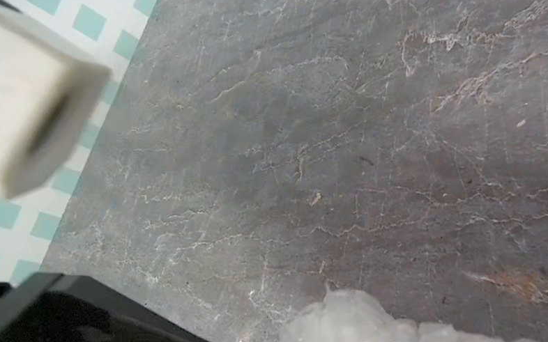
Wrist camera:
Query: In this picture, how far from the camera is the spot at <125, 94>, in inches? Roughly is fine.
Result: Roughly 23 in.
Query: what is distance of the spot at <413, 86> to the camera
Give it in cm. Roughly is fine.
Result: Roughly 25 cm.
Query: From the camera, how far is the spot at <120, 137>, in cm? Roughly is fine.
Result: Depth: 54 cm.
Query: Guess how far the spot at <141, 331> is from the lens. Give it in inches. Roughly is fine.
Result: Somewhere near 6 in.
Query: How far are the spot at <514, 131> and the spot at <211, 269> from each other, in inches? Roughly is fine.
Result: The distance is about 8 in.
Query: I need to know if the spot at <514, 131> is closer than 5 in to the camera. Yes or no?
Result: No.
